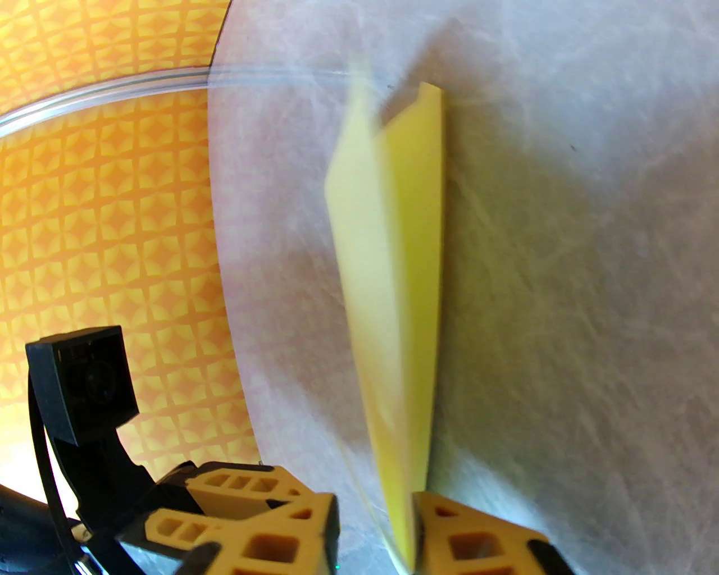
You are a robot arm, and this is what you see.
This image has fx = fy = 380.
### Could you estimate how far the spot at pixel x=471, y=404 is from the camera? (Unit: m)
roughly 0.102 m

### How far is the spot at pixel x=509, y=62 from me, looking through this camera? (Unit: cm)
roughly 6.5 cm

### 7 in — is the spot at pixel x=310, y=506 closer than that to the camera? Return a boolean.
true

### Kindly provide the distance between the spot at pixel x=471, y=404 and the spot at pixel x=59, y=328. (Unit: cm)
roughly 65.9 cm

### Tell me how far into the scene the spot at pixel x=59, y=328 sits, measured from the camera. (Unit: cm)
roughly 46.7 cm

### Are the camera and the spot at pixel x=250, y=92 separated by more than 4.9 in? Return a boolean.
true

